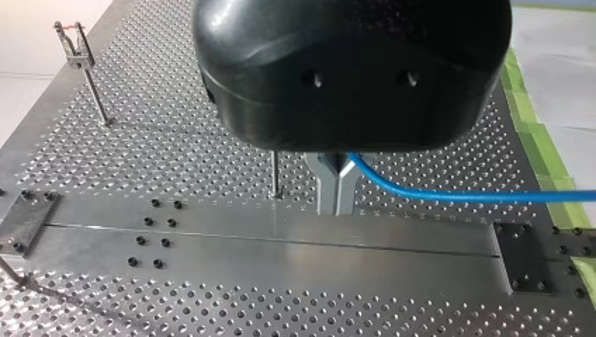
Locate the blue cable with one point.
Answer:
(450, 195)

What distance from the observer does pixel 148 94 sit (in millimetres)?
731

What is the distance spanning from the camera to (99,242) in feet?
1.74

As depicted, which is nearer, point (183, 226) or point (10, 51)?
point (183, 226)

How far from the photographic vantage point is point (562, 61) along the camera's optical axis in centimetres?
84.3

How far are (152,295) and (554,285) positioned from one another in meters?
0.47

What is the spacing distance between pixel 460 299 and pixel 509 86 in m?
0.46

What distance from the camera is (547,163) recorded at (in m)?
0.65

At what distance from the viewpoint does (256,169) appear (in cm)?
62.3

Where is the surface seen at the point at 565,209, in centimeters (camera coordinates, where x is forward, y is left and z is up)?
(58.7, -36.1, -4.4)

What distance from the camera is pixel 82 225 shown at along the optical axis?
0.55 metres

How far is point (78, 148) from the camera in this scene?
64.0 cm

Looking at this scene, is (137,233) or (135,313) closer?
(135,313)

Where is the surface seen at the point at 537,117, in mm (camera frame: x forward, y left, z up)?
(722, -397, 102)

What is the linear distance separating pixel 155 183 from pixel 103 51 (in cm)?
36.9

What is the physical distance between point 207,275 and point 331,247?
0.15 meters

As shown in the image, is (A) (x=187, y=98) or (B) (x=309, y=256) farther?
(A) (x=187, y=98)

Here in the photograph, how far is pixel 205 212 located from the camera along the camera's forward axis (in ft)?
1.86
